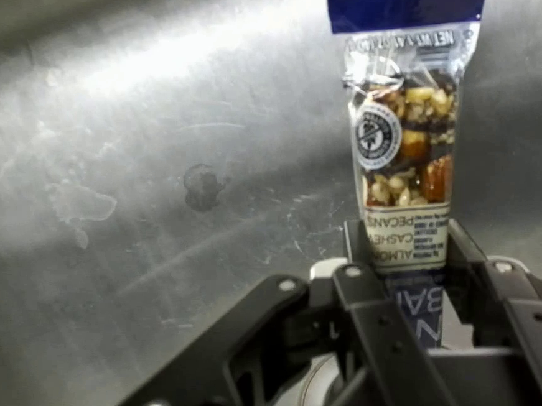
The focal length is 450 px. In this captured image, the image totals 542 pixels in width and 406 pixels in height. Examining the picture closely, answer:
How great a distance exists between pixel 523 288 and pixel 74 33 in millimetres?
211

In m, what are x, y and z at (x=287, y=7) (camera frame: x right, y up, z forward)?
(0.007, 0.084, 0.195)

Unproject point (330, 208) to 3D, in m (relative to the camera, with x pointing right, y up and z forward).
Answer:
(0.030, -0.003, 0.222)

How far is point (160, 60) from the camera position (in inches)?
8.43

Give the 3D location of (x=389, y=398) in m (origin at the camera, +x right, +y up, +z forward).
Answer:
(0.019, -0.032, 0.073)

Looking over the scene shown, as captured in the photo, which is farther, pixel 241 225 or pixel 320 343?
pixel 241 225

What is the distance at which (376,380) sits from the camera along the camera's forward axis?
78 mm

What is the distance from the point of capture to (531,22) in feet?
0.579

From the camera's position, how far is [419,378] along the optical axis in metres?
0.077

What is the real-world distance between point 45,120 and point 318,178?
136mm

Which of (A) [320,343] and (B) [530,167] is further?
(B) [530,167]

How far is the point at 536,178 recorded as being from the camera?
0.196 meters

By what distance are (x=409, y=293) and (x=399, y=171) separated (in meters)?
0.044

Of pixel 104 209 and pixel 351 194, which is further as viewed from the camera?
pixel 104 209

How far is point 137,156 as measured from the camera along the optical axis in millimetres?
232

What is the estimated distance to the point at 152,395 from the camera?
0.282ft

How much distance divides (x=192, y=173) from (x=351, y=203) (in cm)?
8.0

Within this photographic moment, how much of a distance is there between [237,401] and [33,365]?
0.719ft

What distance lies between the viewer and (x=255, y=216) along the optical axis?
0.759ft

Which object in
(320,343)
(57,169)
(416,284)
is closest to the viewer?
(320,343)

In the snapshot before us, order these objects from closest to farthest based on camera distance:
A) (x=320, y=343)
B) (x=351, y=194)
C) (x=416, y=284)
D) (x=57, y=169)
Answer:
1. (x=320, y=343)
2. (x=416, y=284)
3. (x=351, y=194)
4. (x=57, y=169)

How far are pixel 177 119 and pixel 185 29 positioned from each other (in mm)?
41

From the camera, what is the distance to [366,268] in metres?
0.126
